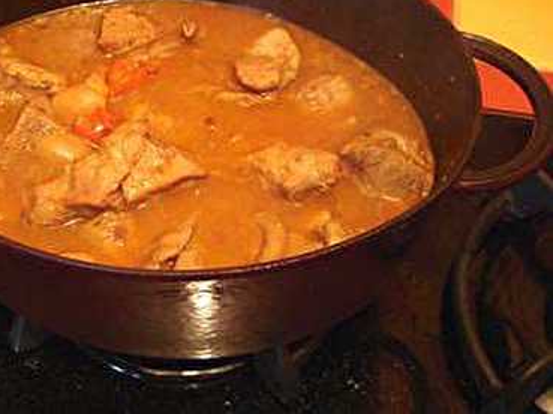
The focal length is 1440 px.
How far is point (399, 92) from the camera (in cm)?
80.6
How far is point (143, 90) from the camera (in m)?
0.805
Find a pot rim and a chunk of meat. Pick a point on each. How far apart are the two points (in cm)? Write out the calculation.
Pot rim: pixel (173, 275), depth ≈ 59.2 cm
Chunk of meat: pixel (114, 176), depth ≈ 71.5 cm
Offset across the image ≈ 4.7 cm
Depth offset = 71.5 − 59.2 = 12.3 cm
Straight-line distance = √(offset across the image² + depth offset²) = √(4.7² + 12.3²) = 13.2 cm
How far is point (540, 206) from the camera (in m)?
0.781
